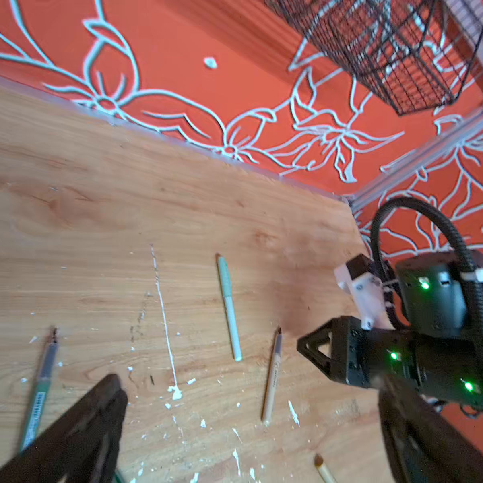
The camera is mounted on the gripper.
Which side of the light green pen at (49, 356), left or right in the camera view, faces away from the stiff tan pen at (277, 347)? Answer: left
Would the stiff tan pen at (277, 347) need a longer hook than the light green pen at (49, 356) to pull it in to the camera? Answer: yes
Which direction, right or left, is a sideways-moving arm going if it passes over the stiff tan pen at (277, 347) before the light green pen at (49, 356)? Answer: left
